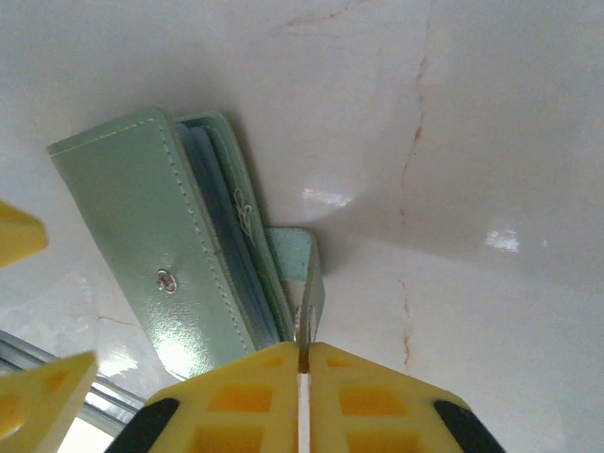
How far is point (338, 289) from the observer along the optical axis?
0.130 m

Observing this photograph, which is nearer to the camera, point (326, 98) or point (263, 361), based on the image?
point (263, 361)

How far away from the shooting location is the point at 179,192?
102 millimetres

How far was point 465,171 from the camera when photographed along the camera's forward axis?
9.5 cm

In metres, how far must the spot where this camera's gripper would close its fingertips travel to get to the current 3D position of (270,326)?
0.043

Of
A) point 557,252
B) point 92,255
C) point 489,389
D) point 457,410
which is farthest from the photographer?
point 92,255

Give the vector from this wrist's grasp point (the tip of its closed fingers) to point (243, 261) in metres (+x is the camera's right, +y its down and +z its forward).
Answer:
(-0.020, -0.022, 0.029)

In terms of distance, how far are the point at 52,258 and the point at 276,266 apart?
0.473 feet

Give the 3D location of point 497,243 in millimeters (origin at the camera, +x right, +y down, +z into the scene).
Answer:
(54, 4, 100)

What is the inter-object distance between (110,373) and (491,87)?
0.263m

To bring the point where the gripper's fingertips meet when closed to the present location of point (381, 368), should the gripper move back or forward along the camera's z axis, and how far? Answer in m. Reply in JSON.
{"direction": "back", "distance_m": 0.019}

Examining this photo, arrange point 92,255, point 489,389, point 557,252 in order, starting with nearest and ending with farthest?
1. point 557,252
2. point 489,389
3. point 92,255

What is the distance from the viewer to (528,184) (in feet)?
0.296

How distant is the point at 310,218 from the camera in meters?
0.120

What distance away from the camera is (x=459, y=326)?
117 millimetres

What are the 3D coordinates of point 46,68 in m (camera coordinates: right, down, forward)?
(-0.094, -0.059, 0.136)

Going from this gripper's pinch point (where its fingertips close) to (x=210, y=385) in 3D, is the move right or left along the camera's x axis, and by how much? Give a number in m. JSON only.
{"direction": "left", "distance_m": 0.018}

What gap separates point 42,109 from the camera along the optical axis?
0.484 ft

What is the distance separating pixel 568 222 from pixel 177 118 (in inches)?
4.49

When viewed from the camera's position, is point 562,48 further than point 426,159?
No

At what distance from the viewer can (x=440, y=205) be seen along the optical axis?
0.332 ft

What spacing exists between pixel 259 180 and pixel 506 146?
7.1cm

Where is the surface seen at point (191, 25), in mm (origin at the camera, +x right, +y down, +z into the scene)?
(-31, -58, 106)

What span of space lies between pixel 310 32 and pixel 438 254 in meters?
0.070

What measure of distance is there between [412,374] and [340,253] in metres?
0.054

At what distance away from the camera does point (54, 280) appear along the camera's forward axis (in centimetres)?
21.1

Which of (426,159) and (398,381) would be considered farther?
(426,159)
